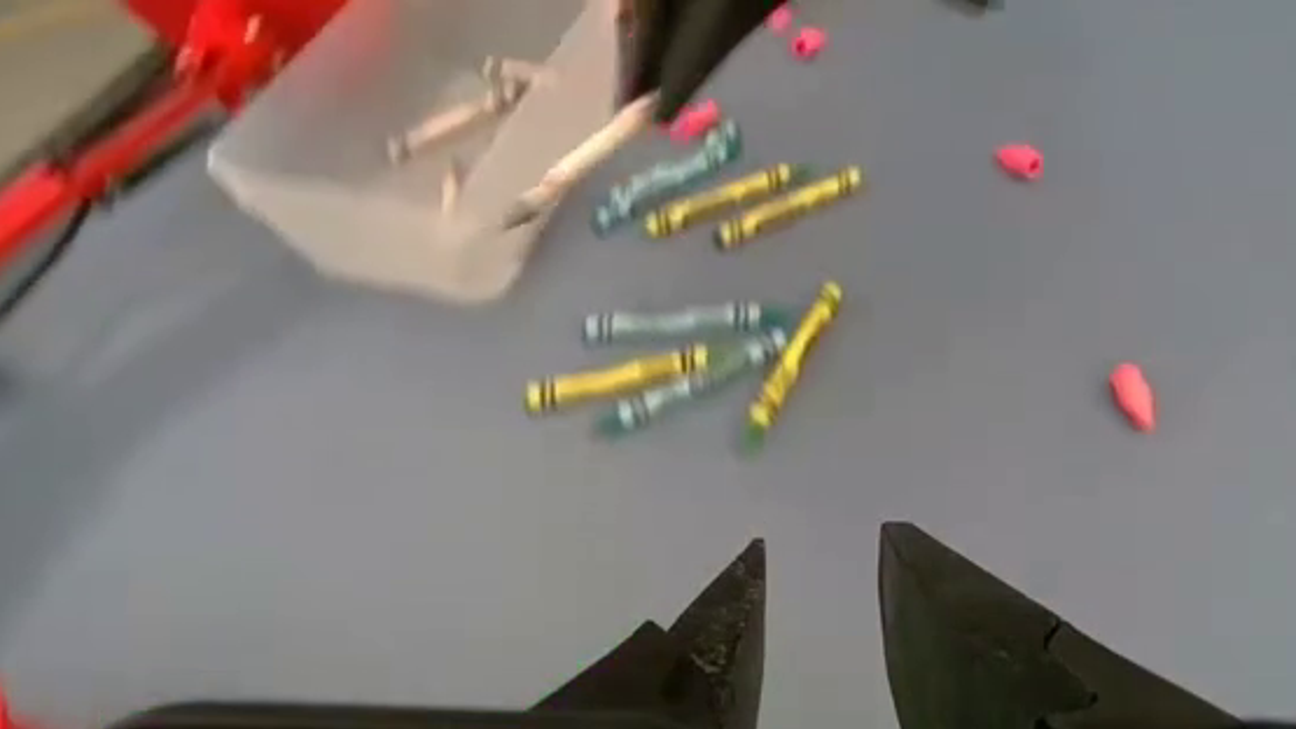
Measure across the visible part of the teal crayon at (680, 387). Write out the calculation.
Actual span ≈ 9.1 cm
Endpoints: (597, 432), (785, 333)
Span in the image = √((785 − 597)² + (432 − 333)²) = 212 px
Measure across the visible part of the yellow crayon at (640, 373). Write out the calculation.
Actual span ≈ 7.7 cm
Endpoints: (527, 400), (706, 358)
Span in the image = √((706 − 527)² + (400 − 358)²) = 184 px
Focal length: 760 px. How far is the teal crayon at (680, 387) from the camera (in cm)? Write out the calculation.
Distance = focal length × actual span ÷ span in the image = 760 × 9.1 ÷ 212 = 32.6 cm
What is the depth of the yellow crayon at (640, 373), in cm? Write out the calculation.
Distance = focal length × actual span ÷ span in the image = 760 × 7.7 ÷ 184 = 31.8 cm
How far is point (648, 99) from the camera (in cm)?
26.0
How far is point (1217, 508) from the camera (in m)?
0.277
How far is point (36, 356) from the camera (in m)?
0.355
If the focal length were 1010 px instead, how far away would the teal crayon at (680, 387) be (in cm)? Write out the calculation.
Distance = focal length × actual span ÷ span in the image = 1010 × 9.1 ÷ 212 = 43.4 cm
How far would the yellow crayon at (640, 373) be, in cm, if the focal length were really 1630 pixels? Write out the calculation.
Distance = focal length × actual span ÷ span in the image = 1630 × 7.7 ÷ 184 = 68.2 cm
